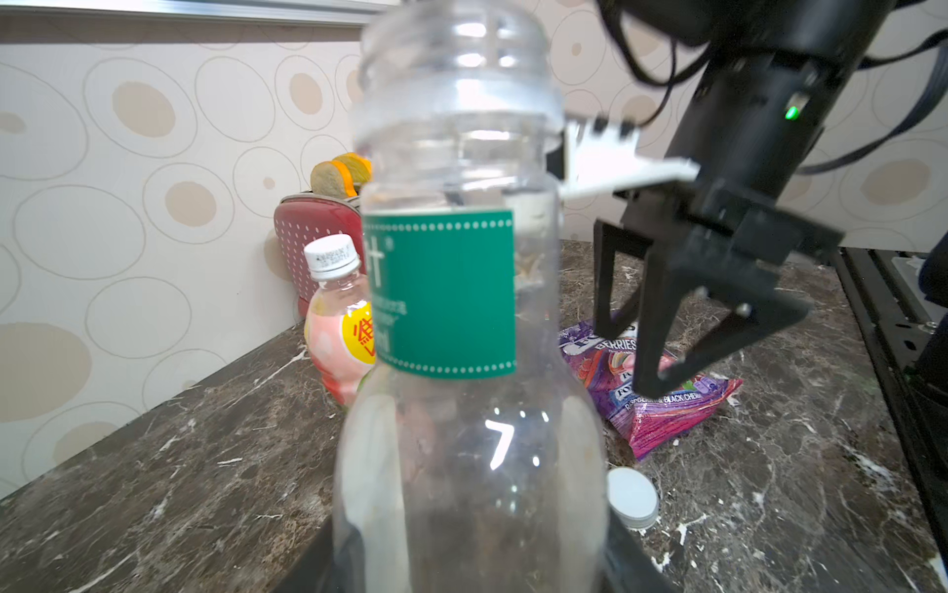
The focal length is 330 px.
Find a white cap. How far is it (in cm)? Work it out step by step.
Position in the image: (331, 254)
Edge pixels: (307, 264), (355, 250)
Size in the image = sqrt((355 - 307)**2 + (264 - 250)**2) = 50 px
Physical size ~ 3.0 cm
Distance from the camera = focal length * physical size / size in the image = 330 * 3.0 / 50 = 19.8 cm
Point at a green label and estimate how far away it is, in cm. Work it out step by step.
Position in the image: (439, 260)
Edge pixels: (437, 214), (442, 377)
Size in the image = sqrt((442 - 437)**2 + (377 - 214)**2) = 163 px
Physical size ~ 2.7 cm
Distance from the camera = focal length * physical size / size in the image = 330 * 2.7 / 163 = 5.5 cm
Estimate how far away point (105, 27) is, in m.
0.39
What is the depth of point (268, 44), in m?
0.52
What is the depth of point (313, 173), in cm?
47.7
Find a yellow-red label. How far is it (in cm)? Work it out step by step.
Position in the image: (357, 319)
Edge pixels: (355, 310), (360, 360)
Size in the image = sqrt((360 - 355)**2 + (360 - 310)**2) = 50 px
Physical size ~ 3.1 cm
Distance from the camera = focal length * physical size / size in the image = 330 * 3.1 / 50 = 20.5 cm
